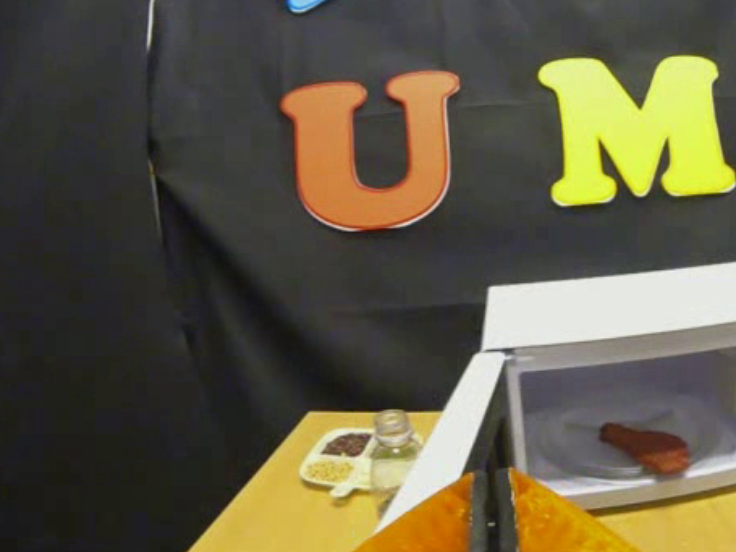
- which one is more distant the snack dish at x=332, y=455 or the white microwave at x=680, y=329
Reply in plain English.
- The snack dish sits farther back.
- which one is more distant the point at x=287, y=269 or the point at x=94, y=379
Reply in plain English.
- The point at x=287, y=269 sits farther back.
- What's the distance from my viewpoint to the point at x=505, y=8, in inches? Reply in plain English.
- Roughly 30.5 inches from the viewpoint.
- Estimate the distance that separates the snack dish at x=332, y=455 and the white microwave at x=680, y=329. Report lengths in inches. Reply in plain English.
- I'd say 19.1 inches.
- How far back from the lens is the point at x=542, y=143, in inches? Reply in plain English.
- The camera is 31.5 inches from the point at x=542, y=143.
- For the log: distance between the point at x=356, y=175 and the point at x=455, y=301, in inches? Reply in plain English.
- Estimated: 11.5 inches.
